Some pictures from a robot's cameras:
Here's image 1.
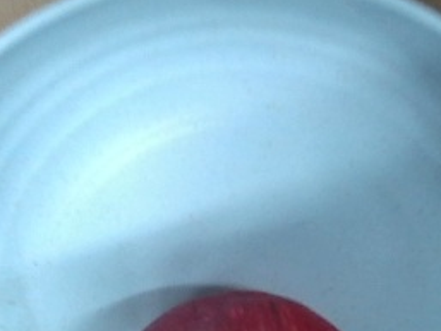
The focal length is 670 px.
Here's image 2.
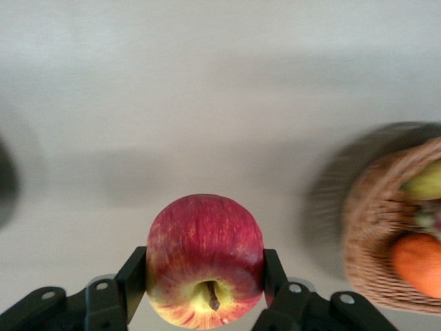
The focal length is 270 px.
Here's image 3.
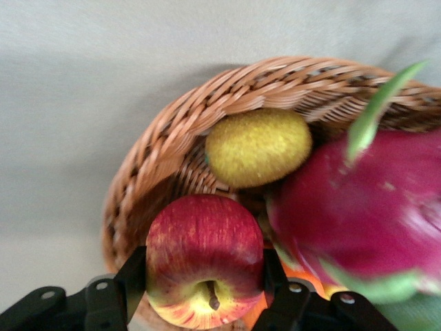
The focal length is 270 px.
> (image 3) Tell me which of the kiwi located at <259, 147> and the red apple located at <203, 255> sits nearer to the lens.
The red apple.
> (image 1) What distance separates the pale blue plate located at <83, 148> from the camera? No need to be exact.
~18 cm.
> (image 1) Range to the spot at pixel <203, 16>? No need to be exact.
~17 cm.
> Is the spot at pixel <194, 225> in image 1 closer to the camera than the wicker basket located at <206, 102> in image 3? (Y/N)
N.
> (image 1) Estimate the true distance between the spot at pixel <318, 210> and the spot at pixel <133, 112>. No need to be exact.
~6 cm.
